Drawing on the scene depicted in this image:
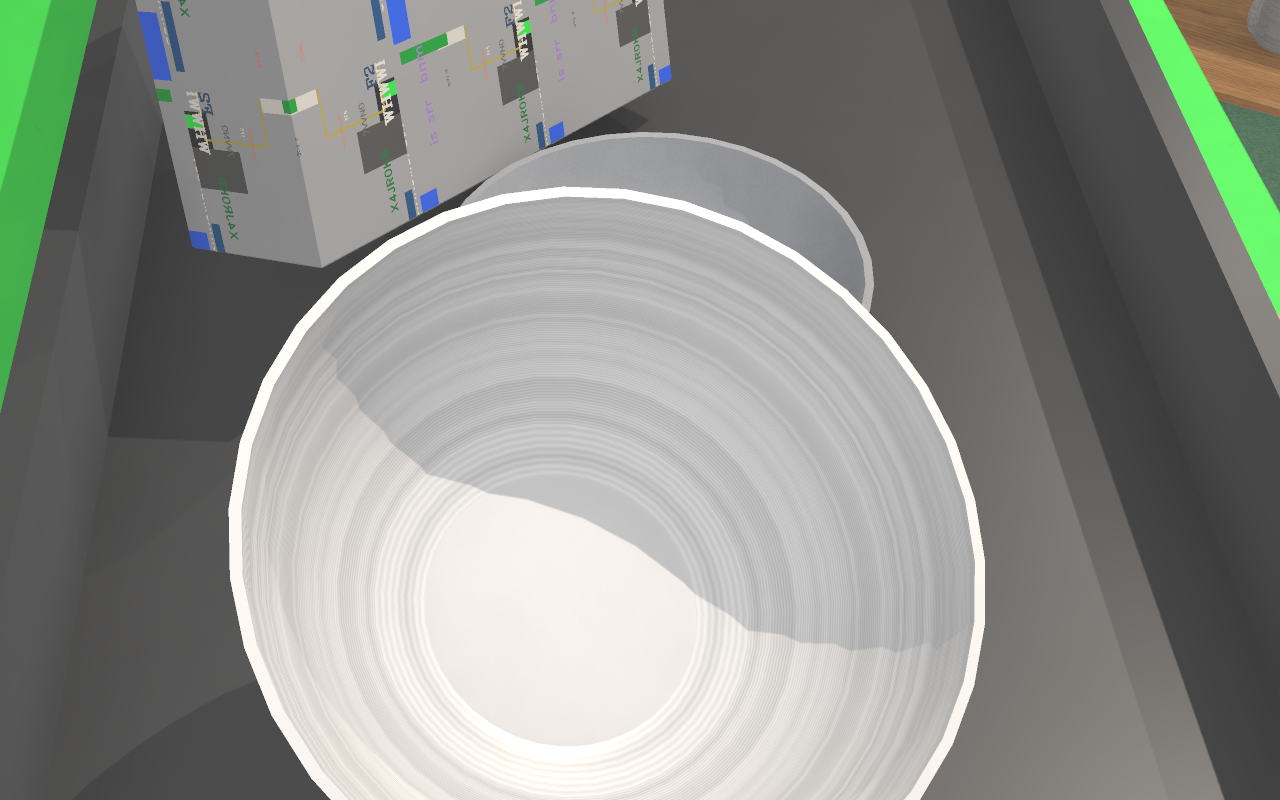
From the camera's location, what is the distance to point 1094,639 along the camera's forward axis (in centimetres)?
59.0

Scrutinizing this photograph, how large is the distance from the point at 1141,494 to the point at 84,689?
0.356m

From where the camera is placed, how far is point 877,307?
2.292ft

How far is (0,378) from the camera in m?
0.666

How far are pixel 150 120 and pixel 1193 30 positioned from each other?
1897 mm

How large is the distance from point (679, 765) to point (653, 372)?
0.115 meters

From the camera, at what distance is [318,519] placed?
500mm

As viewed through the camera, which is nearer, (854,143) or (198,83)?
(198,83)

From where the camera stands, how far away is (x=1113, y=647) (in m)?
0.587

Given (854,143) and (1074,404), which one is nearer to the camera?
(1074,404)

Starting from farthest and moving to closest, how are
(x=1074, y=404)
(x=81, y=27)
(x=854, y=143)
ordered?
(x=81, y=27) > (x=854, y=143) > (x=1074, y=404)

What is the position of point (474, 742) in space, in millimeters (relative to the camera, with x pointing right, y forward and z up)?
(-46, 510, -95)

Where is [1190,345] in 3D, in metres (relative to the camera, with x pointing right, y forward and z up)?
(0.191, 0.639, 0.019)

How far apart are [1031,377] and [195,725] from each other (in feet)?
1.051

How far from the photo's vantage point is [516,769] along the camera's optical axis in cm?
51.0

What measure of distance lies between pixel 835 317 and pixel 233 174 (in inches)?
8.74

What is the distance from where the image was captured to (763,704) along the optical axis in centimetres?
52.7

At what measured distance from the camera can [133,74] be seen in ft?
2.329

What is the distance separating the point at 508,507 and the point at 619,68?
0.257 metres

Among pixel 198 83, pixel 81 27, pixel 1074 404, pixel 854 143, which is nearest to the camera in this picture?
pixel 198 83

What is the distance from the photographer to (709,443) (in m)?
0.551

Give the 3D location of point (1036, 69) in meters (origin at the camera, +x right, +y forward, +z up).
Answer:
(0.175, 0.809, 0.145)
